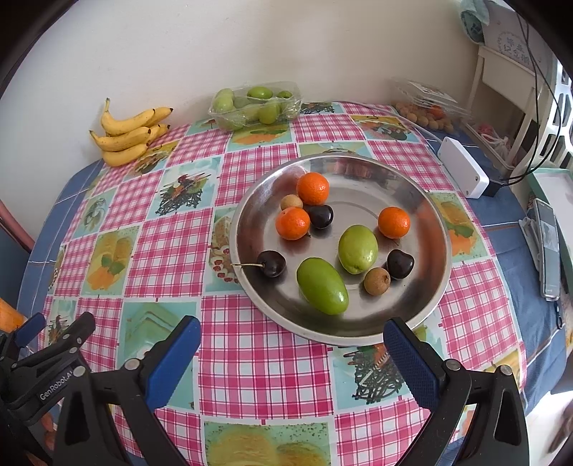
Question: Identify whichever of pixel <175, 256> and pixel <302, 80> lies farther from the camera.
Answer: Pixel <302, 80>

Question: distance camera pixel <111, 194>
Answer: 13.2in

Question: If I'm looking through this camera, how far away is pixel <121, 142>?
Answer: 13.9in

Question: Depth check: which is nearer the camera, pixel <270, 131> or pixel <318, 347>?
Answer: Pixel <318, 347>

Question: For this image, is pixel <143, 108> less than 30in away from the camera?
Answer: Yes

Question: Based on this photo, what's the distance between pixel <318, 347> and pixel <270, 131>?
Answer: 14.5in

